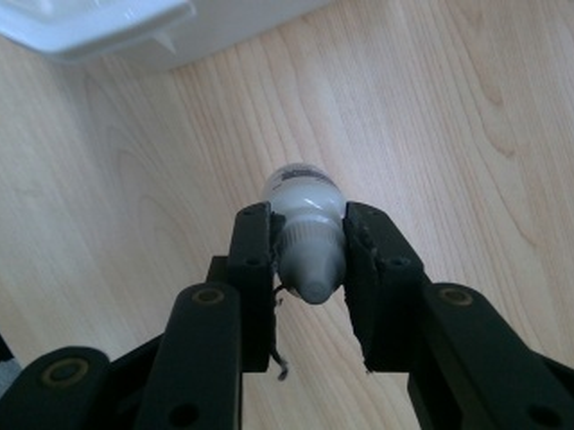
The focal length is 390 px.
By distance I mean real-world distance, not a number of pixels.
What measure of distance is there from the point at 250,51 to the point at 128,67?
70 millimetres

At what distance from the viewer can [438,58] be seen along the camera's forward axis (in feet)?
0.75

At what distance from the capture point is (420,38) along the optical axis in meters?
0.23

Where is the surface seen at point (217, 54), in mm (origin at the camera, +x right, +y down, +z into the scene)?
(-39, -91, 220)

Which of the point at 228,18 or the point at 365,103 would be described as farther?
the point at 365,103

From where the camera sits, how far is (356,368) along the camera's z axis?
270 millimetres

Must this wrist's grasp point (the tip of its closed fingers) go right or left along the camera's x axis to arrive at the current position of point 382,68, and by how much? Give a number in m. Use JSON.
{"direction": "right", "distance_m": 0.050}

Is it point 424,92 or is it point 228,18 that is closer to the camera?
point 228,18

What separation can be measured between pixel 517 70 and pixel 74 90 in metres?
0.26

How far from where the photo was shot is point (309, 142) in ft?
0.77

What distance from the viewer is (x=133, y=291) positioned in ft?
0.81

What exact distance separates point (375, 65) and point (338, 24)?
0.104 ft

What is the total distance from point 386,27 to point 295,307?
0.18 m

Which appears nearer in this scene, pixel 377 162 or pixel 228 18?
pixel 228 18

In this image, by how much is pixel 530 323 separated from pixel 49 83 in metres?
0.34

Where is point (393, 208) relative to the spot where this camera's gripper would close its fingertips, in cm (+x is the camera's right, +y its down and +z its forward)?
(6.1, -1.0, 13.4)

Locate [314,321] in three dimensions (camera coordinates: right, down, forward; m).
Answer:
(0.018, 0.071, 0.260)

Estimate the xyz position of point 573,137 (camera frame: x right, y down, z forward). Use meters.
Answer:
(0.178, -0.049, 0.245)

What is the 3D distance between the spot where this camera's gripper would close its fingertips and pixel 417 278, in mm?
41

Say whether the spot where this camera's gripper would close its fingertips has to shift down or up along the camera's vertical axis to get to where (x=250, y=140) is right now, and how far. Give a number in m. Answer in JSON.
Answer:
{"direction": "up", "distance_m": 0.051}

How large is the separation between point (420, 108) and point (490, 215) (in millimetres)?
84

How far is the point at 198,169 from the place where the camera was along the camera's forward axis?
233 millimetres

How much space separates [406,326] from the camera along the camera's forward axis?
0.08 m

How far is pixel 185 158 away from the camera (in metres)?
0.23

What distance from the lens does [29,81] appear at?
21.6 cm
